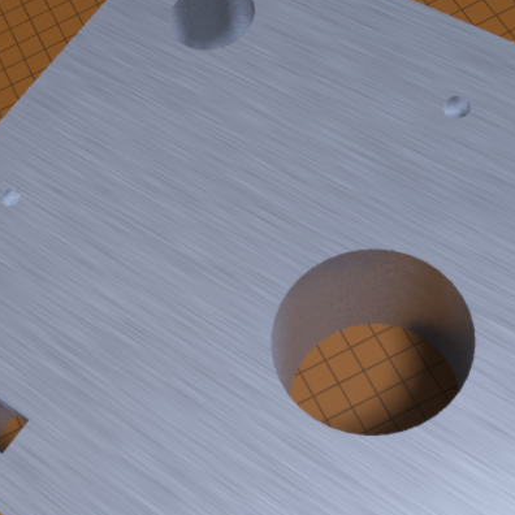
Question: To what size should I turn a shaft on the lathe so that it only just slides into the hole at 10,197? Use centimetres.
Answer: 0.6cm

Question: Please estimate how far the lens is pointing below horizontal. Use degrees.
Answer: 61 deg

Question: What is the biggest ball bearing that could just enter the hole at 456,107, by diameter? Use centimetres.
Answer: 0.8cm

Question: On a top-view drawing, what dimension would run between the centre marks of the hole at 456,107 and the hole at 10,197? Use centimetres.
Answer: 13.2cm

